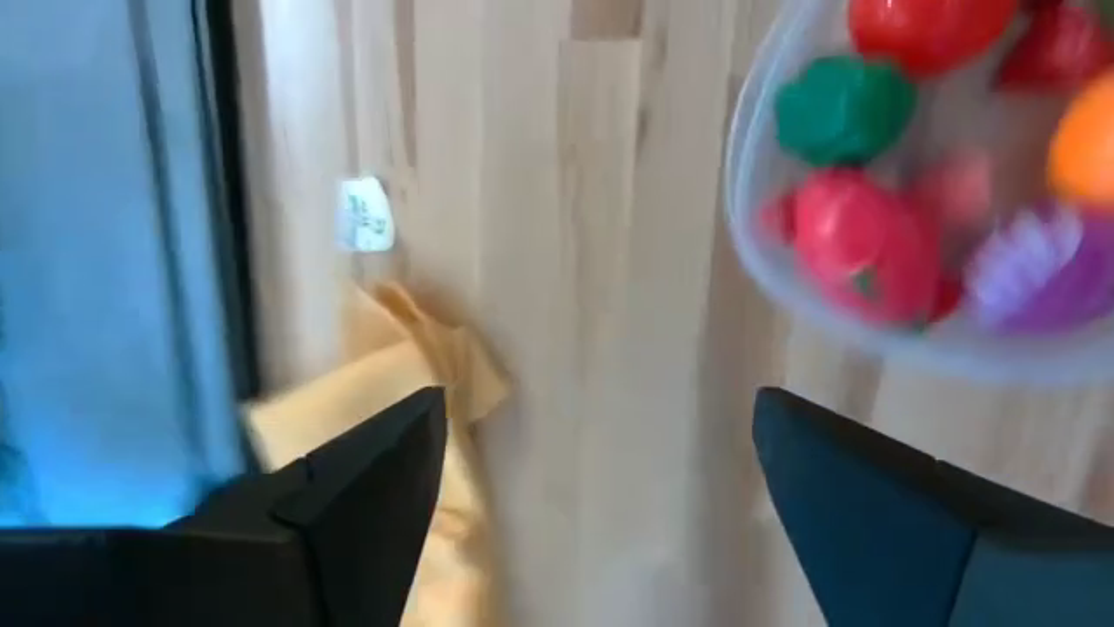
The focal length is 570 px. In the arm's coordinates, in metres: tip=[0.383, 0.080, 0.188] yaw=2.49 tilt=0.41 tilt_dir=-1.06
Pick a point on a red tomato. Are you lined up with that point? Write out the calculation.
Red tomato: at (926, 33)
Going straight down, the gripper lands at: (723, 287)
Gap right in the picture ≈ 0.070 m
Gap up in the picture ≈ 0.099 m
Picture right, in the arm's axes = (cos(yaw), sin(yaw)) = (cos(2.49), sin(2.49)) = (-0.795, 0.606)
Picture up, in the arm's axes = (-sin(yaw), cos(yaw)) = (-0.606, -0.795)
Move = gap right · picture right + gap up · picture up = 0.070 · (-0.795, 0.606) + 0.099 · (-0.606, -0.795) = (-0.116, -0.036) m
Target = tip + move = (0.383, 0.080) + (-0.116, -0.036) = (0.267, 0.044) m
Distance to move = √((-0.116)² + (-0.036)²) = 0.121 m
Lined up (within 0.02 m)? 0.121 ≥ 0.02, so no
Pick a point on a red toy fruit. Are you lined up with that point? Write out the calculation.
Red toy fruit: at (864, 241)
Going straight down, the gripper lands at: (723, 287)
Gap right in the picture ≈ 0.056 m
Gap up in the picture ≈ 0.027 m
Picture right, in the arm's axes = (cos(yaw), sin(yaw)) = (cos(2.49), sin(2.49)) = (-0.795, 0.606)
Picture up, in the arm's axes = (-sin(yaw), cos(yaw)) = (-0.606, -0.795)
Move = gap right · picture right + gap up · picture up = 0.056 · (-0.795, 0.606) + 0.027 · (-0.606, -0.795) = (-0.061, 0.012) m
Target = tip + move = (0.383, 0.080) + (-0.061, 0.012) = (0.322, 0.092) m
Distance to move = √((-0.061)² + 0.012²) = 0.062 m
Lined up (within 0.02 m)? 0.062 ≥ 0.02, so no
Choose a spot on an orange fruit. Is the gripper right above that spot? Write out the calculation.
Orange fruit: at (1081, 159)
Going straight down, the gripper lands at: (723, 287)
Gap right in the picture ≈ 0.122 m
Gap up in the picture ≈ 0.056 m
Picture right, in the arm's axes = (cos(yaw), sin(yaw)) = (cos(2.49), sin(2.49)) = (-0.795, 0.606)
Picture up, in the arm's axes = (-sin(yaw), cos(yaw)) = (-0.606, -0.795)
Move = gap right · picture right + gap up · picture up = 0.122 · (-0.795, 0.606) + 0.056 · (-0.606, -0.795) = (-0.131, 0.029) m
Target = tip + move = (0.383, 0.080) + (-0.131, 0.029) = (0.252, 0.109) m
Distance to move = √((-0.131)² + 0.029²) = 0.134 m
Lined up (within 0.02 m)? 0.134 ≥ 0.02, so no
